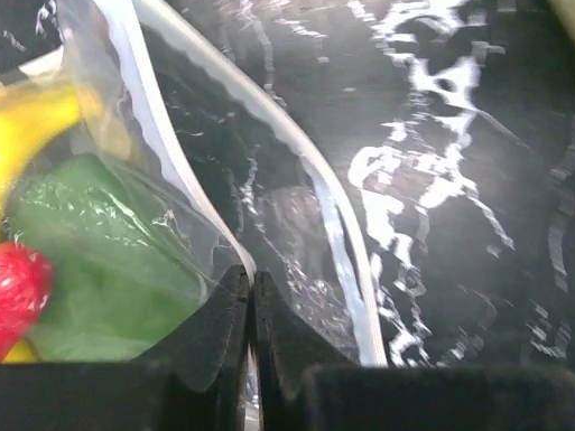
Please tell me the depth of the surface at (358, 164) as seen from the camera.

Looks like 0.232m.

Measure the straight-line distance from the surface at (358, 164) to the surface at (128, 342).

0.130m

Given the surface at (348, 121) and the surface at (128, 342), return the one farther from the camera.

The surface at (348, 121) is the farther one.

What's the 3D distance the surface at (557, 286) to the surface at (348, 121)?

It's about 0.141m.

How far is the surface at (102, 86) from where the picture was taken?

Its depth is about 0.197m.

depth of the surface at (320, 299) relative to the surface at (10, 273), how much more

The gap is 0.075m.

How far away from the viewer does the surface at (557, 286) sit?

It's 0.257m away.

